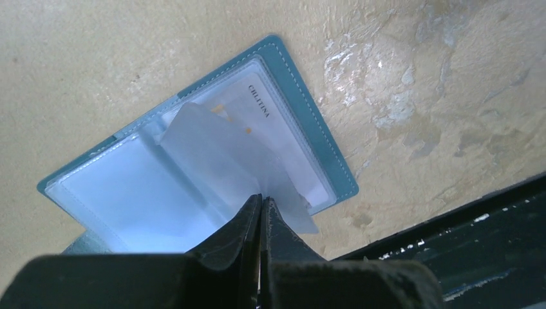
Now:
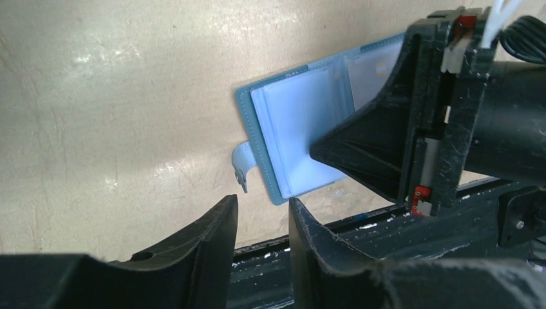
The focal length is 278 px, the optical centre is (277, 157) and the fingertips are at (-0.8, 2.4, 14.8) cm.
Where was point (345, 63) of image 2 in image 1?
[164, 120]
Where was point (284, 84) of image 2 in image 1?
[91, 165]
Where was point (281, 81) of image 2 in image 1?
[85, 164]
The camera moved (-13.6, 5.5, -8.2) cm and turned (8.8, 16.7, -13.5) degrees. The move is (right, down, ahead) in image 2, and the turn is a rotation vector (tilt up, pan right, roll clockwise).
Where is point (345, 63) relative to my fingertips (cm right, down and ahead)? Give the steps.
Same point in image 1: (164, 120)
Lens distortion: small
With the camera's turn undone = (164, 120) rotated by (-8.8, -16.7, 13.5) degrees = (67, 120)
Disparity in x = 67 − 345 = -278 px
Pixels from centre = 67 − 277 = -210 px
Depth = (focal length × move right − pixels from centre × move ahead) ÷ disparity = (278 × (-13.6) − (-210) × (-8.2)) ÷ (-278) = (-3780.8 − 1722) ÷ (-278) = -5502.8 ÷ (-278) = 19.8 cm
Right of the camera = (x − centre x) × depth ÷ focal length = (345 − 277) × 19.8 ÷ 278 = 4.8 cm
Down from the camera = (y − centre y) × depth ÷ focal length = (63 − 157) × 19.8 ÷ 278 = -6.7 cm
From the fingertips = (right, down, depth) − fingertips = (4.8, -6.7, 19.8) − (-0.8, 2.4, 14.8) = (5.6, -9.1, 5.0) cm
Is that point where the fingertips would close? no
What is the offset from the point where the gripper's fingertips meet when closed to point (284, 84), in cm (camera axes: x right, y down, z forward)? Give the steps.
Same point in image 1: (91, 165)
Lens distortion: small
With the camera's turn undone = (91, 165) rotated by (-8.8, -16.7, 13.5) degrees = (-62, 148)
Disparity in x = -62 − 284 = -346 px
Pixels from centre = -62 − 277 = -339 px
Depth = (focal length × move right − pixels from centre × move ahead) ÷ disparity = (278 × (-13.6) − (-339) × (-8.2)) ÷ (-346) = (-3780.8 − 2779.8) ÷ (-346) = -6560.6 ÷ (-346) = 19.0 cm
Right of the camera = (x − centre x) × depth ÷ focal length = (284 − 277) × 19.0 ÷ 278 = 0.5 cm
Down from the camera = (y − centre y) × depth ÷ focal length = (84 − 157) × 19.0 ÷ 278 = -5.0 cm
From the fingertips = (right, down, depth) − fingertips = (0.5, -5.0, 19.0) − (-0.8, 2.4, 14.8) = (1.3, -7.4, 4.2) cm
Is that point where the fingertips would close? no
